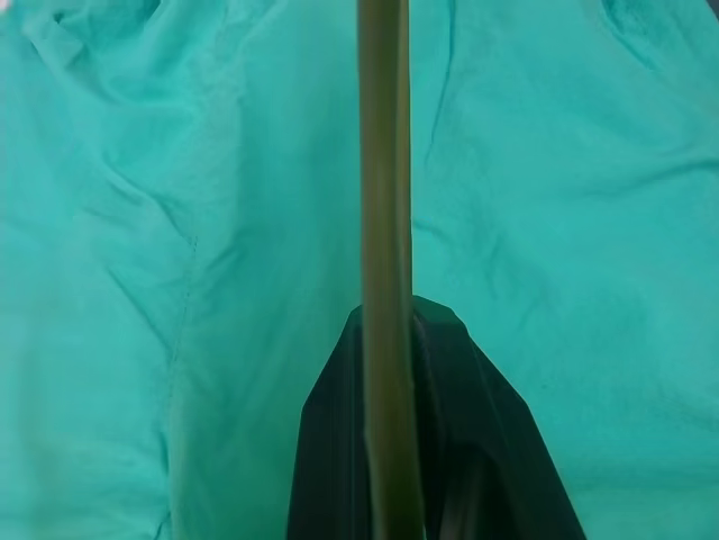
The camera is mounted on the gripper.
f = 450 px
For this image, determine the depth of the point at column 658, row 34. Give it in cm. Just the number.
16.3
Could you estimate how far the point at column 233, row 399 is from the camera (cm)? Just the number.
13.6
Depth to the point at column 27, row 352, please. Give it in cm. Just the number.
15.4
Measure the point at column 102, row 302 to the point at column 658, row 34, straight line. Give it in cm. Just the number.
22.6
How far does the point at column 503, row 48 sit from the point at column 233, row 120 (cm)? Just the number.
9.9
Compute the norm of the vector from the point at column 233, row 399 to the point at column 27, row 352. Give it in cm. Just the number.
8.1
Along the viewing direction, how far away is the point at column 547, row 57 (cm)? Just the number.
15.3
